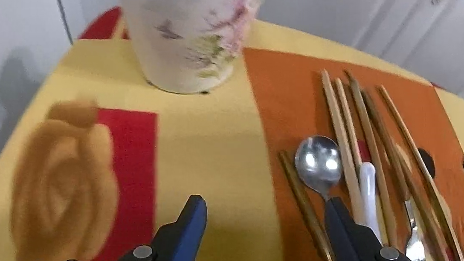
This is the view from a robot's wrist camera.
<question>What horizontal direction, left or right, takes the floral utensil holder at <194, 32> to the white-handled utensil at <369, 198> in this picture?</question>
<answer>right</answer>
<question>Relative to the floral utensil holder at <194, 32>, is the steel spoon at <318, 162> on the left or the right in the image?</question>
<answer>right</answer>
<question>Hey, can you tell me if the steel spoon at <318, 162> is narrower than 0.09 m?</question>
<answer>yep</answer>
